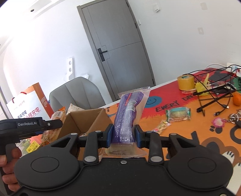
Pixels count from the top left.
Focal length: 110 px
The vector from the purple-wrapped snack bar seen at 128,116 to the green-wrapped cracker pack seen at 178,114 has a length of 228 mm.
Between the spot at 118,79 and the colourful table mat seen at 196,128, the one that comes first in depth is the colourful table mat seen at 196,128.
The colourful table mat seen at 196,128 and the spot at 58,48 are 2091 mm apart.
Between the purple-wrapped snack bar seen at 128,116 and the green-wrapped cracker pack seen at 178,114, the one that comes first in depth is the purple-wrapped snack bar.
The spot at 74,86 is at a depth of 945 mm.
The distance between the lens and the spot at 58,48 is 1562 mm.
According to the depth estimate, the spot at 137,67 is 1918 mm from the camera.
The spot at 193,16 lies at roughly 523 mm from the camera.
